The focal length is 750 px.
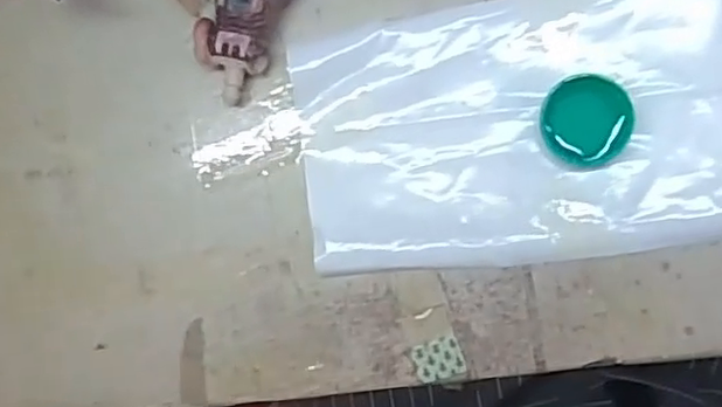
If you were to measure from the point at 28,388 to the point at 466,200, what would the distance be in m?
0.20

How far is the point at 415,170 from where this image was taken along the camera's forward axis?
0.29 m

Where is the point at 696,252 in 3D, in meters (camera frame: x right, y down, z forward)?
(0.121, 0.017, 0.267)

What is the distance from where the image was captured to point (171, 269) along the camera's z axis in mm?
307

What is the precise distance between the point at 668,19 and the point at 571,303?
0.11m

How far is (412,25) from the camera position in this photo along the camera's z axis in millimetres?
282

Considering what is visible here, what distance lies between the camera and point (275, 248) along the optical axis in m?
0.30

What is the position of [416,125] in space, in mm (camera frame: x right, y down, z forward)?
(21, -30, 286)

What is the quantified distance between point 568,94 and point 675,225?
0.06m

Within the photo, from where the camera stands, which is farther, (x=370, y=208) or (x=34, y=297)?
(x=34, y=297)

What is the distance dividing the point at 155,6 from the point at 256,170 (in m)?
0.08

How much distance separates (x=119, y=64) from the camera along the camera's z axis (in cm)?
31.0

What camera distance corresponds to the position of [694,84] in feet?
0.87

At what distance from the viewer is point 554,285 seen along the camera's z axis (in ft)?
0.91

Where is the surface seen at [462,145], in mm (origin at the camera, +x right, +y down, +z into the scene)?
(38, -22, 283)

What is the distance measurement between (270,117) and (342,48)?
40mm

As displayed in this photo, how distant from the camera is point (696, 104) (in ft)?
0.87

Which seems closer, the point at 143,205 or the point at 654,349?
the point at 654,349

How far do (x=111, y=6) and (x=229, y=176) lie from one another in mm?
85

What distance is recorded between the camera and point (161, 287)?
309 millimetres

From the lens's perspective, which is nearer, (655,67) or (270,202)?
(655,67)
